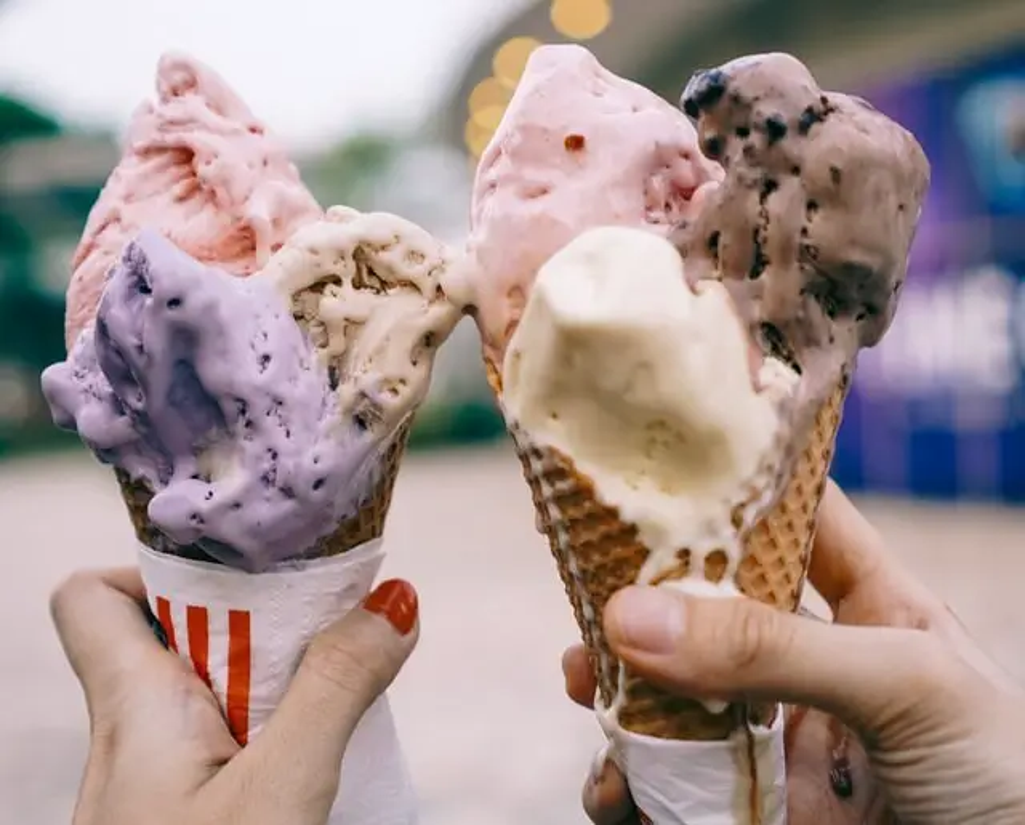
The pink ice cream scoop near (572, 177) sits 33.9 cm from the camera.
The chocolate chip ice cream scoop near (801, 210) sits 31.4 cm from the camera.
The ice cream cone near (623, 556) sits 31.8 cm from the camera.
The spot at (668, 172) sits 34.5 cm from the camera.
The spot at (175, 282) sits 32.8 cm from the camera.
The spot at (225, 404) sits 33.5 cm from the camera.
